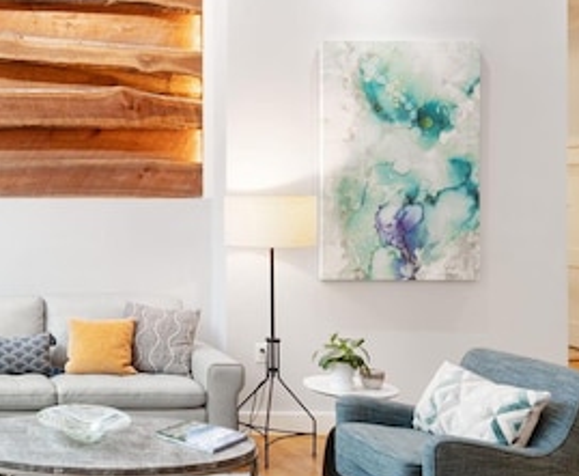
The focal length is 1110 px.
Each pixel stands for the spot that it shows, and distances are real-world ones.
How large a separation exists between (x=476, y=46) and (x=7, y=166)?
2.74 metres

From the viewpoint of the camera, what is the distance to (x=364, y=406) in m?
4.63

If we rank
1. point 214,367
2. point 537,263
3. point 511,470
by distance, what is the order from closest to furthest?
1. point 511,470
2. point 214,367
3. point 537,263

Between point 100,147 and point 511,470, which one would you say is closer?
point 511,470

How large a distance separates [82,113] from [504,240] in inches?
98.0

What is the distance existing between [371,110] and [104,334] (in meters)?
1.94

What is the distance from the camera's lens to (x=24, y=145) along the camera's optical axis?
20.7 ft

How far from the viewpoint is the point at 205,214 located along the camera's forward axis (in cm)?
645

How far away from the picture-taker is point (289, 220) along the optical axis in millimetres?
5733

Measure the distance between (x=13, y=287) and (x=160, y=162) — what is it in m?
1.11

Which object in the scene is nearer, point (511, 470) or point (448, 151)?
point (511, 470)

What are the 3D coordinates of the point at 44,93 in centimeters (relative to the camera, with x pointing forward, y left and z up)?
(624, 140, 83)

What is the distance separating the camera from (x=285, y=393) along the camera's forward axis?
628 centimetres

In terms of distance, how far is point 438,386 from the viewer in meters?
4.43

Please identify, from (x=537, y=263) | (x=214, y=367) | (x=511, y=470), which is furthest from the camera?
(x=537, y=263)

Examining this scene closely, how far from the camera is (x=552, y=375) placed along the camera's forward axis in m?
4.19

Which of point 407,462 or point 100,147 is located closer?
point 407,462

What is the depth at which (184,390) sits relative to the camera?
550 centimetres

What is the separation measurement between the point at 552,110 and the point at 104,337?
112 inches

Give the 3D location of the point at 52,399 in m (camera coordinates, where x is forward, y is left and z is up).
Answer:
(5.35, 1.15, -0.79)

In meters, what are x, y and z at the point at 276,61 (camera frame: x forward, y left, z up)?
(6.24, 0.07, 0.99)

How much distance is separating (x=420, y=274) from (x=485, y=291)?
40 cm

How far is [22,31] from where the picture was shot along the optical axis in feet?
20.4
